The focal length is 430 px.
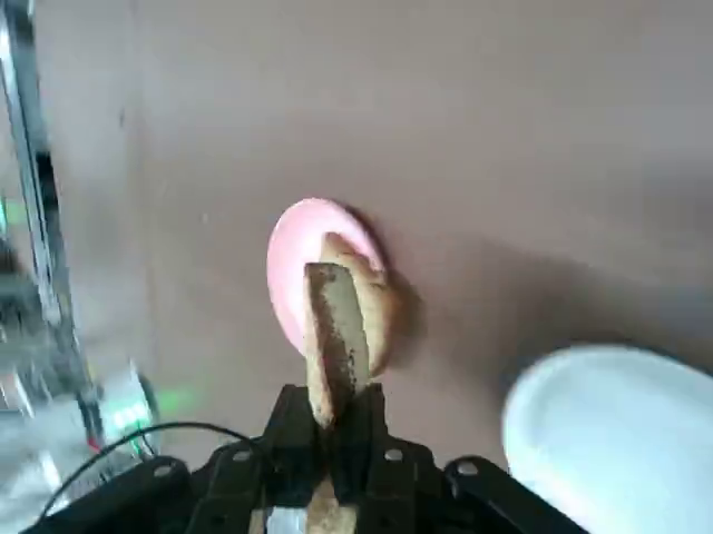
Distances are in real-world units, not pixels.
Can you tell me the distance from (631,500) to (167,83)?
844mm

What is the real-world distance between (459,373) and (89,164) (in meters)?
1.19

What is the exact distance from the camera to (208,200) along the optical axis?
0.70m

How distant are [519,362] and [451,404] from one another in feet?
0.30

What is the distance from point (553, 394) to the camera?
0.33m

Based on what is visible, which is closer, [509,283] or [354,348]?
[354,348]

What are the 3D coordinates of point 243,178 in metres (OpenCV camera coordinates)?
(-0.168, -0.134, 0.621)

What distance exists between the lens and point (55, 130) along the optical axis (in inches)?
54.18

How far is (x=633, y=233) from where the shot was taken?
28.8cm

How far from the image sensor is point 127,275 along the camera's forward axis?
1086 millimetres

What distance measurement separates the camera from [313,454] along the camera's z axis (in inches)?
4.34

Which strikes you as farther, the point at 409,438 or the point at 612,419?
the point at 409,438

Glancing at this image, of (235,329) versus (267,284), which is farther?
(235,329)

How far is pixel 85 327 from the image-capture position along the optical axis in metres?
1.57

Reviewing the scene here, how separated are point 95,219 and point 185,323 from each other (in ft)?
1.94

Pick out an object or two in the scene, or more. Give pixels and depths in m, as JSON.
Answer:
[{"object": "bread slice", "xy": [333, 335], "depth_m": 0.136}]

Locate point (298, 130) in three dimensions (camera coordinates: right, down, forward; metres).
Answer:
(-0.074, -0.169, 0.516)

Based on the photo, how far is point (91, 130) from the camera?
109.7cm
